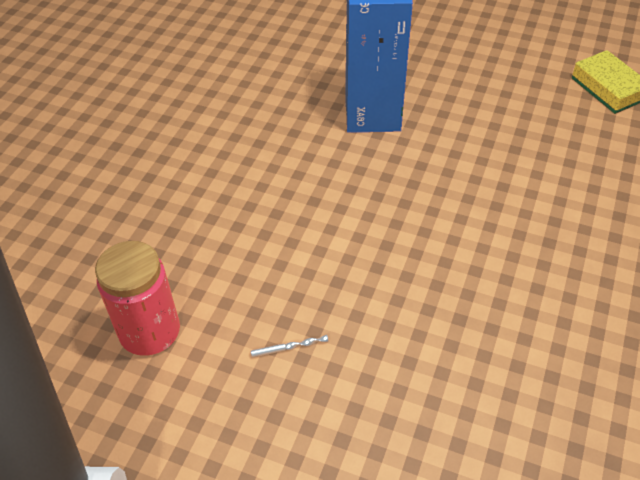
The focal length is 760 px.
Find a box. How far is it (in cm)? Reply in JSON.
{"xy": [376, 64], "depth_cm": 97.0}
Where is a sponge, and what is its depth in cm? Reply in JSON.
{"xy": [608, 81], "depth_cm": 107.6}
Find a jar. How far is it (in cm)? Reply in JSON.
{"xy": [137, 297], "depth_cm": 75.5}
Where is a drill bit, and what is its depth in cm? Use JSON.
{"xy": [286, 346], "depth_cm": 83.4}
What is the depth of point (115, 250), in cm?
77.1
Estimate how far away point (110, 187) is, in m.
1.001
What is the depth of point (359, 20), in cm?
92.0
